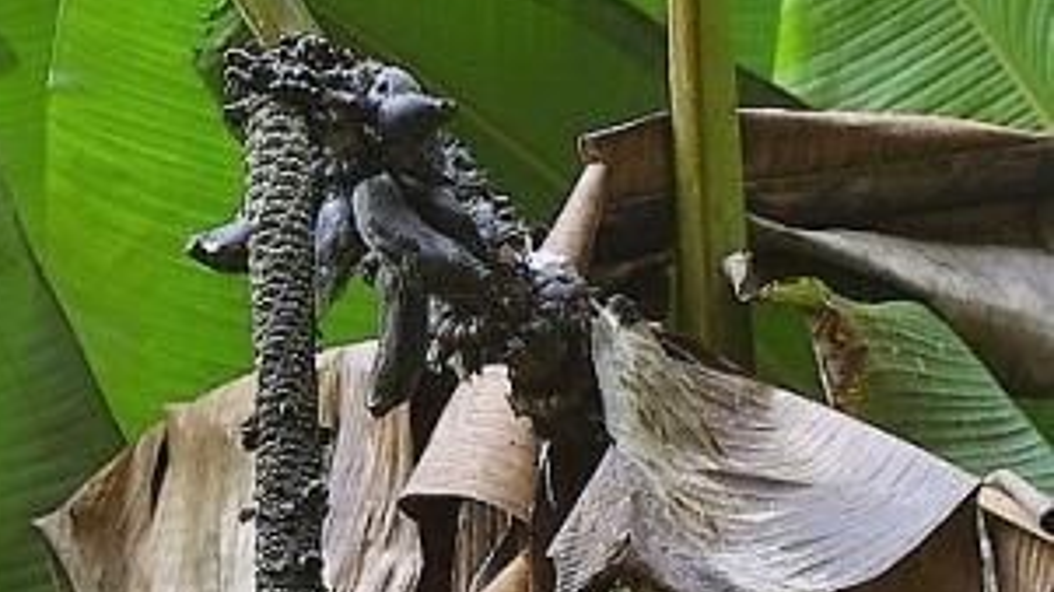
Q: How far back from the lens is the dark banana fruit cluster at x=414, y=232 (feet)? Number only.
A: 6.7
